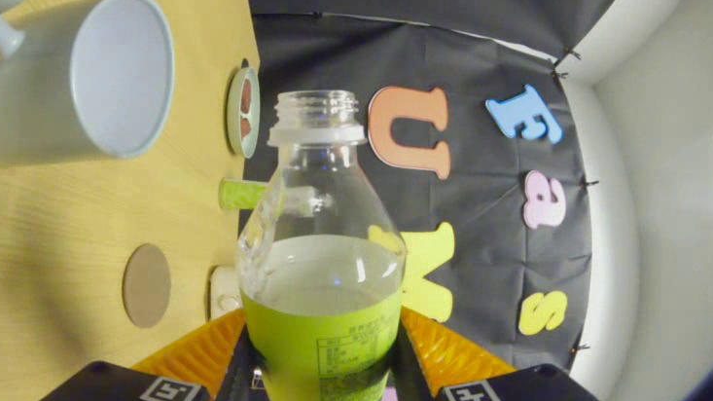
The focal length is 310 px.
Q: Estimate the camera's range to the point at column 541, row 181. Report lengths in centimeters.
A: About 106.7 centimeters.
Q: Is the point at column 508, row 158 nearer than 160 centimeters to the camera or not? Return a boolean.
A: True
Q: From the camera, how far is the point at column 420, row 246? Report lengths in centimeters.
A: About 91.4 centimeters.
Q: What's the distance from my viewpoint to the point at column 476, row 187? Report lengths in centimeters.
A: About 98.9 centimeters.
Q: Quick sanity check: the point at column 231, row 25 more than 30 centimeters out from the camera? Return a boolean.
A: True
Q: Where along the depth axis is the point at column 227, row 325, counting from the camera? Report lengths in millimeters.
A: About 117 millimeters.
